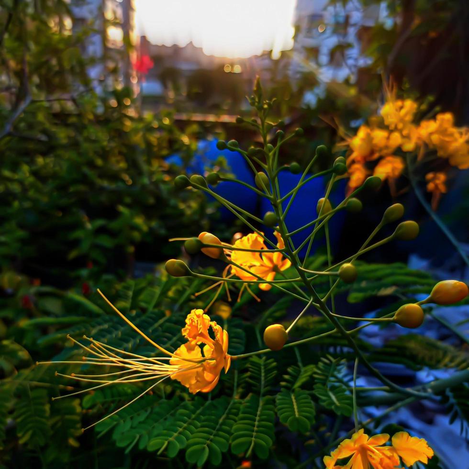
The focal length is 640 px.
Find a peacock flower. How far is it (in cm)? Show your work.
Pixel: (158, 369)
Endpoints: (56, 373), (227, 350)
Size in the image = sqrt((227 - 56)**2 + (373 - 350)**2) = 173 px
True size ~ 8.7 cm
Distance from the camera = focal length * true size / size in the image = 640 * 8.7 / 173 = 32.2 cm
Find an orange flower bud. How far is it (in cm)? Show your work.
Pixel: (409, 316)
Endpoints: (394, 317), (424, 315)
Size in the image = sqrt((424 - 394)**2 + (317 - 315)**2) = 30 px
True size ~ 1.4 cm
Distance from the camera = focal length * true size / size in the image = 640 * 1.4 / 30 = 29.9 cm
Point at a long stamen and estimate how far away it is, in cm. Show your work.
Pixel: (142, 333)
Endpoints: (97, 291), (198, 362)
Size in the image = sqrt((198 - 97)**2 + (362 - 291)**2) = 123 px
True size ~ 6.1 cm
Distance from the camera = focal length * true size / size in the image = 640 * 6.1 / 123 = 31.7 cm
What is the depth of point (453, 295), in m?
0.302
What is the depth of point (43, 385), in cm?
39.7
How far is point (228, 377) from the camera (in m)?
0.400
